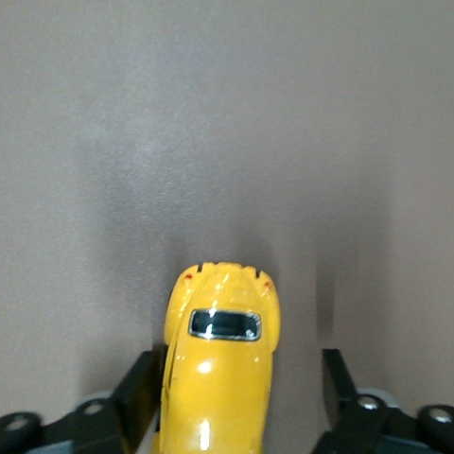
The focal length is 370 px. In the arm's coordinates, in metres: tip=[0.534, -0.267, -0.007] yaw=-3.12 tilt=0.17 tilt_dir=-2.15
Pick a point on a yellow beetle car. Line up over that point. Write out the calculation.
Yellow beetle car: pixel (222, 321)
Where the gripper would land: (242, 361)
Error right in the image: about -0.007 m
Error up in the image: about 0.027 m
Image right, in the arm's axes = (cos(yaw), sin(yaw)) = (cos(-3.12), sin(-3.12)) = (-1.000, -0.022)
Image up, in the arm's axes = (-sin(yaw), cos(yaw)) = (0.022, -1.000)
Move = error right * image right + error up * image up = -0.007 * (-1.000, -0.022) + 0.027 * (0.022, -1.000) = (0.008, -0.027) m
Goal = tip + move = (0.534, -0.267) + (0.008, -0.027) = (0.542, -0.294) m
Length of the move = sqrt(0.008^2 + (-0.027)^2) = 0.028 m
Lined up to begin with (within 0.02 m)? 0.028 >= 0.02, so no
